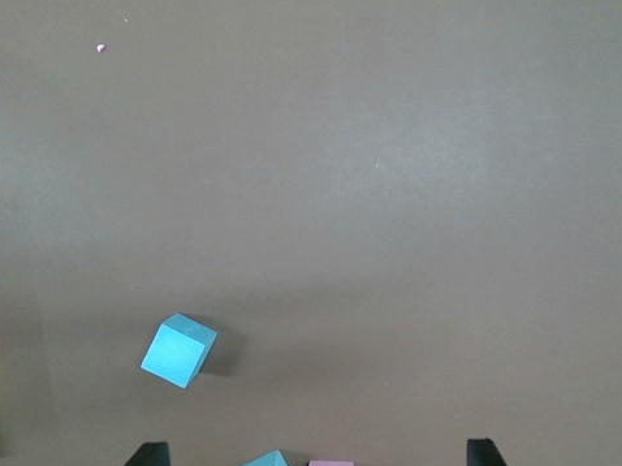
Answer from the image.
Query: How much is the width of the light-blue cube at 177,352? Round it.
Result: 6 centimeters
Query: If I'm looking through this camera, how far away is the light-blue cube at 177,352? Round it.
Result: 60 centimeters
